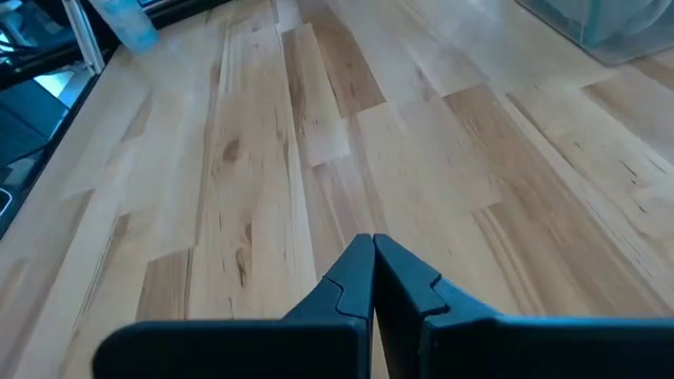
pixel (160, 72) observed depth = 503 mm
pixel (203, 255) observed depth = 253 mm
pixel (264, 317) observed depth = 209 mm
pixel (30, 265) observed depth = 299 mm
pixel (560, 91) observed depth = 260 mm
pixel (252, 353) observed depth = 34 mm
camera-to-pixel (57, 233) distance = 319 mm
measured distance pixel (264, 317) to pixel (57, 233) = 251 mm
